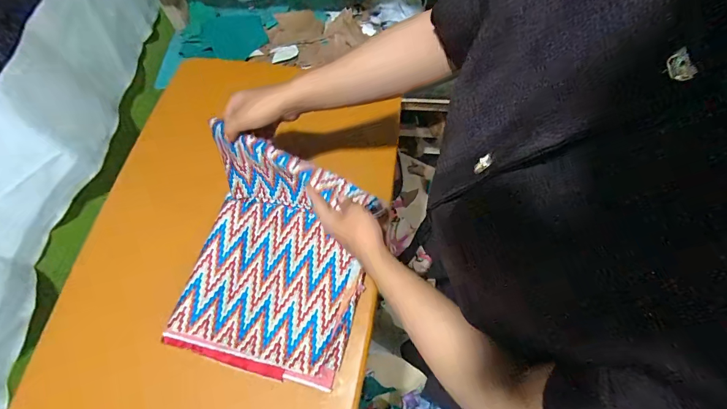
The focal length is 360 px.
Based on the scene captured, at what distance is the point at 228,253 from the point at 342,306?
0.202 meters

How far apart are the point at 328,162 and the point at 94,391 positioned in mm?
510

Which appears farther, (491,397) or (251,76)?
(251,76)

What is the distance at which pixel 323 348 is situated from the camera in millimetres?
511

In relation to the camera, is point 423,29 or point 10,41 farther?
point 10,41

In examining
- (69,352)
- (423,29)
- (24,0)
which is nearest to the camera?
(423,29)

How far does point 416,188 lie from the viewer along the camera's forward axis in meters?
1.438

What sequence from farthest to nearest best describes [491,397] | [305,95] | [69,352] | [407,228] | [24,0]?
[407,228] > [24,0] > [69,352] > [305,95] > [491,397]

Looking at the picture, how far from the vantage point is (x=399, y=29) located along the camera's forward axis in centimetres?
42.1

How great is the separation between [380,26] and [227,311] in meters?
0.760

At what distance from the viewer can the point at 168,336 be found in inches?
20.05

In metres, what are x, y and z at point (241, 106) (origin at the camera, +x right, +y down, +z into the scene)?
(-0.163, -0.130, 0.481)

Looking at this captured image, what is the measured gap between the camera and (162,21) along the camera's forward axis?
0.920 m

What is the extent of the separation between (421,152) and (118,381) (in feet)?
3.454

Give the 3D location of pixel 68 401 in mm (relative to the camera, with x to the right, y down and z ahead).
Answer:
(-421, 281, 500)

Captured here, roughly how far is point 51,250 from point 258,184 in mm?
483

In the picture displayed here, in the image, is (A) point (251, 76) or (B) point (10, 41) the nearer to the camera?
(B) point (10, 41)

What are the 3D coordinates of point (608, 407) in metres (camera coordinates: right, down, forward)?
(0.158, 0.131, 0.230)

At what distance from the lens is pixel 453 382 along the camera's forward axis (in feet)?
1.020

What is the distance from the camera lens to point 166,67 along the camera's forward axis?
0.909 m

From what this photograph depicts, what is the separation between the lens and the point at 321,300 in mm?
546

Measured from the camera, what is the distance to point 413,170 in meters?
1.451

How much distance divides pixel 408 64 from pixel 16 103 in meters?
0.700
